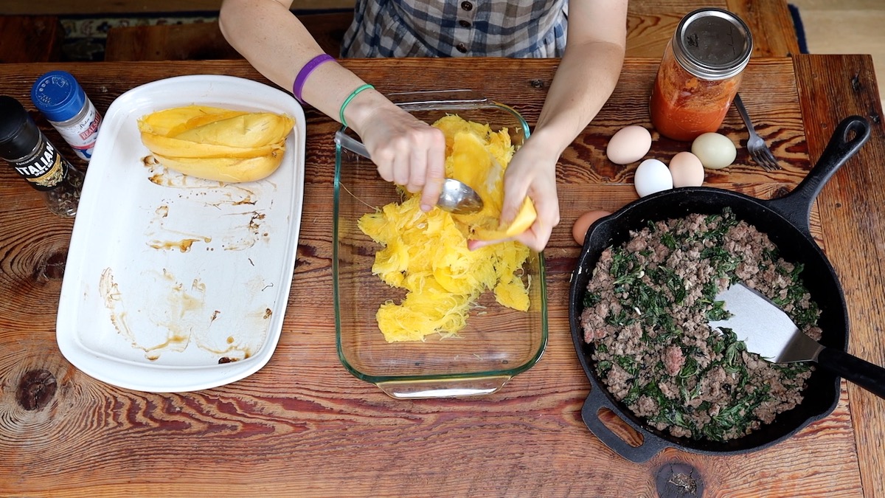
Width-wise, the jar of tomato sauce at (699, 74) comes in at 0.087 m.
To fit around the glass baking dish at (363, 290), the fingers should spread 0.229 m.
End to end, the cast iron skillet at (789, 246) spans about 0.442 m.
The real-world width of the shredded squash at (444, 243) is close to 0.181 m.
In this image, the depth of the glass baking dish at (363, 290) is roughly 0.974 m.
